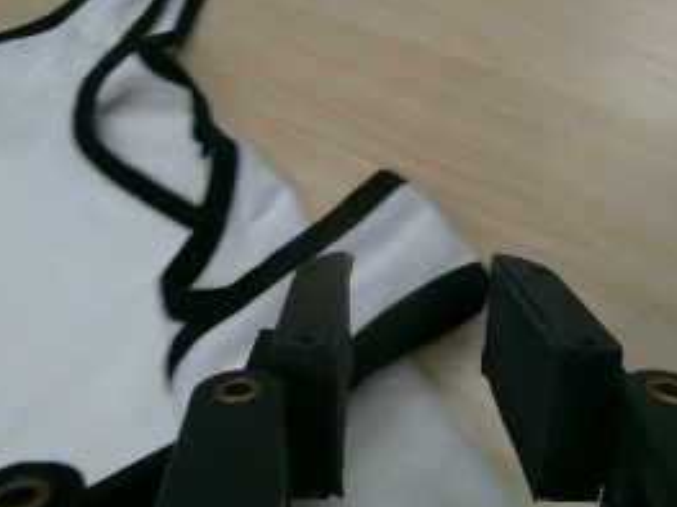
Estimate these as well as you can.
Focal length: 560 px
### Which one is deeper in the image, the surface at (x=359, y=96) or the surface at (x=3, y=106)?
The surface at (x=3, y=106).

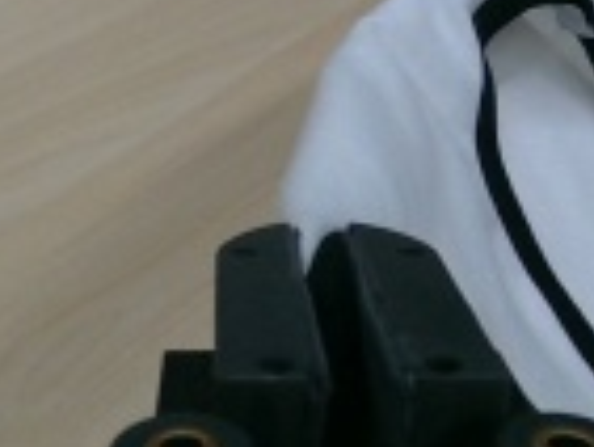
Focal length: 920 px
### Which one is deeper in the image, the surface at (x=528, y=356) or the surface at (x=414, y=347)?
The surface at (x=528, y=356).

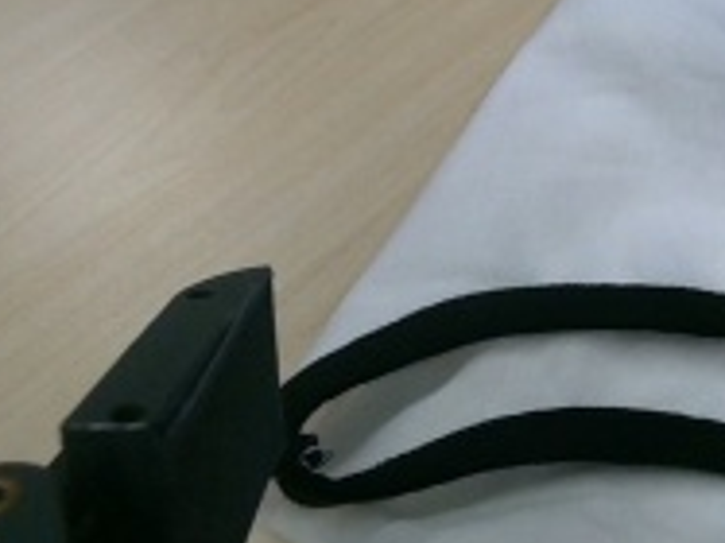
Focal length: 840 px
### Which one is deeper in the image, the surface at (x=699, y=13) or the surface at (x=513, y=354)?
The surface at (x=699, y=13).

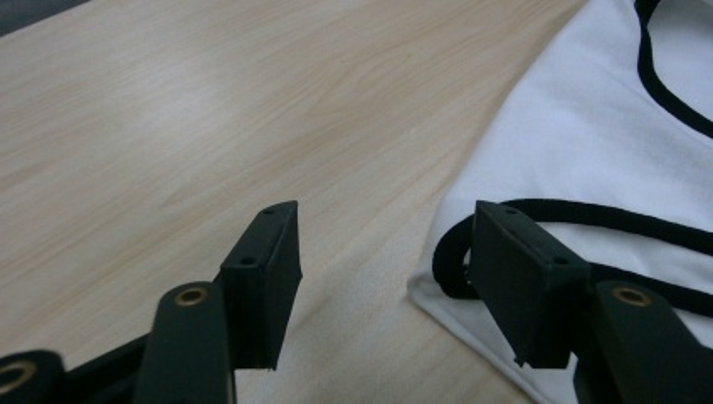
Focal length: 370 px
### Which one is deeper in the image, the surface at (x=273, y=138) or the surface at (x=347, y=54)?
The surface at (x=347, y=54).

